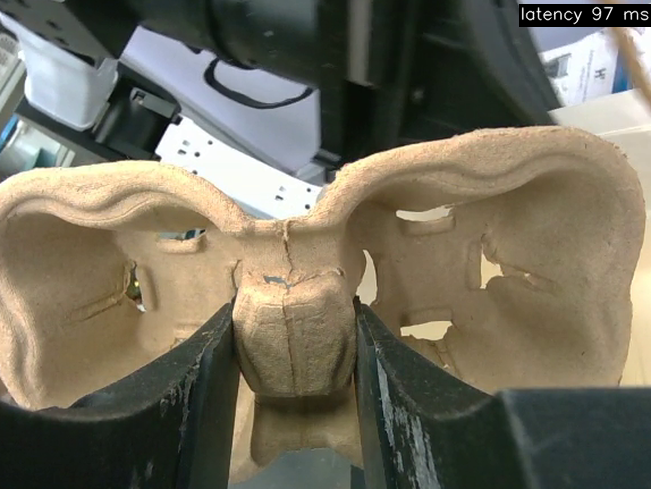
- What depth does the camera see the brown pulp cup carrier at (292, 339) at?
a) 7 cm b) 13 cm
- b
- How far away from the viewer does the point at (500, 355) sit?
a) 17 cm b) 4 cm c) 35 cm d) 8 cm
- a
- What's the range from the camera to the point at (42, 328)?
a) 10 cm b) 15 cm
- b
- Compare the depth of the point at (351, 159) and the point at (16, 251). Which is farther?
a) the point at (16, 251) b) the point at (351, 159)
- b
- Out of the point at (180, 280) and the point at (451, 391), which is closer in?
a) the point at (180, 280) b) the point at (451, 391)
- b
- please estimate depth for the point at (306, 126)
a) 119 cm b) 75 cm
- b
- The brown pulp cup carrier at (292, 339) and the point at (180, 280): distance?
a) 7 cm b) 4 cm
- a
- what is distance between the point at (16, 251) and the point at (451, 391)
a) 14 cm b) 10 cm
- a
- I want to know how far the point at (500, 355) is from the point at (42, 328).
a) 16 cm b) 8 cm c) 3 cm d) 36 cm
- a
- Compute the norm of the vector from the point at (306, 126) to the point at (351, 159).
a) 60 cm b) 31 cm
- a
